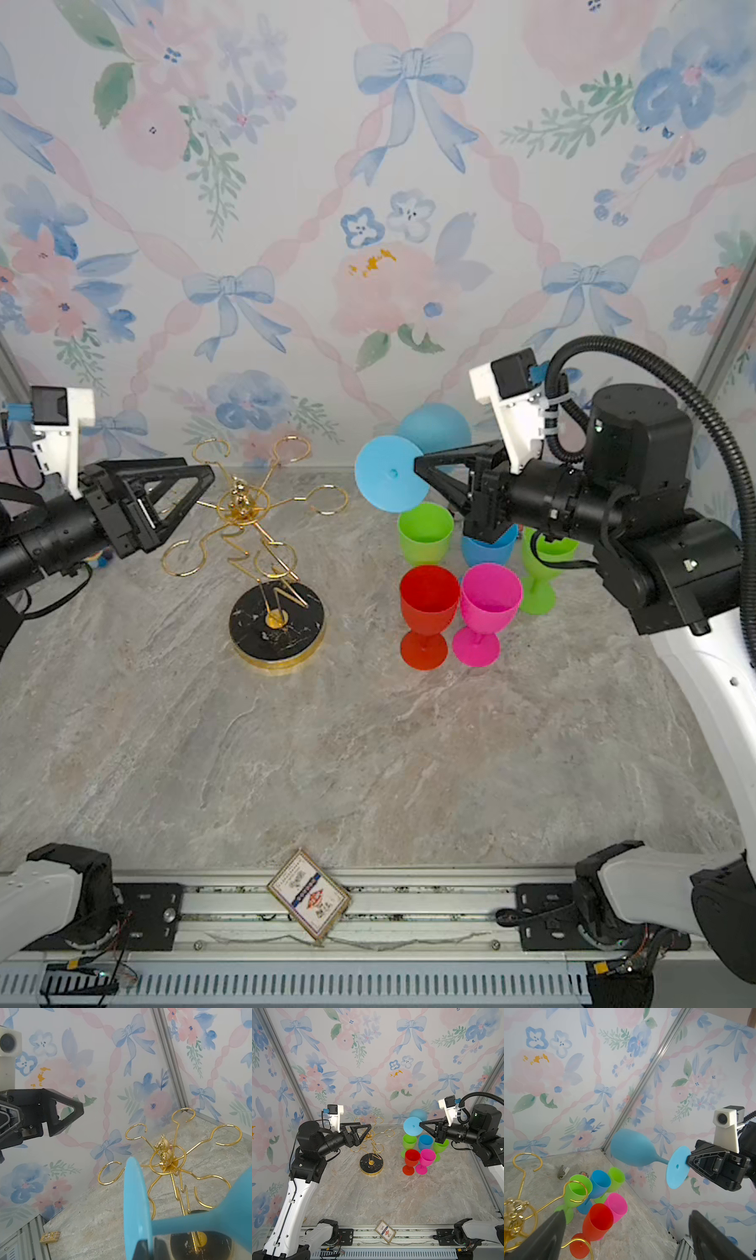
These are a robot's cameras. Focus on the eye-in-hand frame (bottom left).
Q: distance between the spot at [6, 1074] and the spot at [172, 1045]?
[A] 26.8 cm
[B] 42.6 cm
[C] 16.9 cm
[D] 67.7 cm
D
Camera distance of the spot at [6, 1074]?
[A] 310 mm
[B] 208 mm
A
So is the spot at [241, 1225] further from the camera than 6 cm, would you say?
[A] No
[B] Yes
B
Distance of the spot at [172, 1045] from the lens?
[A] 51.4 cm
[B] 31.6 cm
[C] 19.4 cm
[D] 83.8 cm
D
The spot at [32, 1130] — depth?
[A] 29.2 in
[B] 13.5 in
B
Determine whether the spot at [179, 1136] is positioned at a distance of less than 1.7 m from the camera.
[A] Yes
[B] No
A
